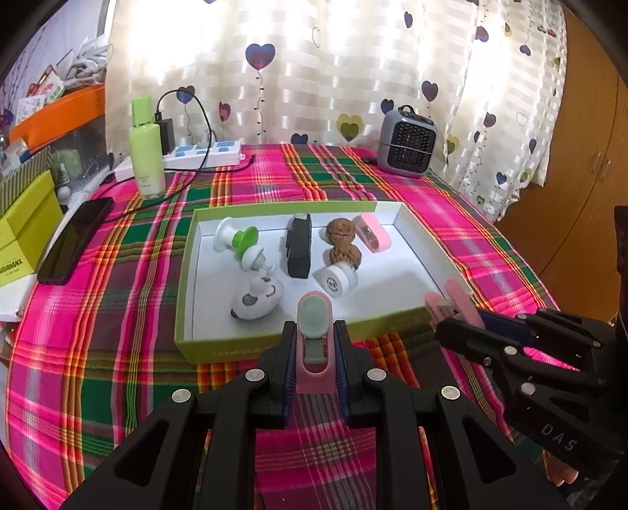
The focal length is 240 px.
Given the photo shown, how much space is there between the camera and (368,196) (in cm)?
34.2

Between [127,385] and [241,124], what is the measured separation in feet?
1.725

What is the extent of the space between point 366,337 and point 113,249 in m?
0.286

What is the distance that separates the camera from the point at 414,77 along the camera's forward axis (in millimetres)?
461

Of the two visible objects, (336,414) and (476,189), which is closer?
(336,414)

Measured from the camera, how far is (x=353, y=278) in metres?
0.195

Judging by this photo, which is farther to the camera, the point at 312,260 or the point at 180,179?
the point at 180,179

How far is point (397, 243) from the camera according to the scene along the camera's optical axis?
0.273m

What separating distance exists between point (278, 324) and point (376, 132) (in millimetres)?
559

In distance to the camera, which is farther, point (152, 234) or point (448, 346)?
point (152, 234)

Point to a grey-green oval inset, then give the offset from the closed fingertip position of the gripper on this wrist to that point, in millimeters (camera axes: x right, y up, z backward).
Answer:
(313, 345), offset (0, -1, 25)

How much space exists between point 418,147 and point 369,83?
0.745 ft

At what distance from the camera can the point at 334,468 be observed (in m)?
0.112

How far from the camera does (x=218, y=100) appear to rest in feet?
1.348

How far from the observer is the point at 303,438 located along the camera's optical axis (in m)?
0.125

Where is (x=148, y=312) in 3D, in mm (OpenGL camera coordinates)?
(-140, -39, -168)

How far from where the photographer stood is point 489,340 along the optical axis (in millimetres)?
96

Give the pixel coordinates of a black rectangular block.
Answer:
(299,247)

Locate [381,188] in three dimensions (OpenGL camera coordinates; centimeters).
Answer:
(11.5, 13.3, -38.4)
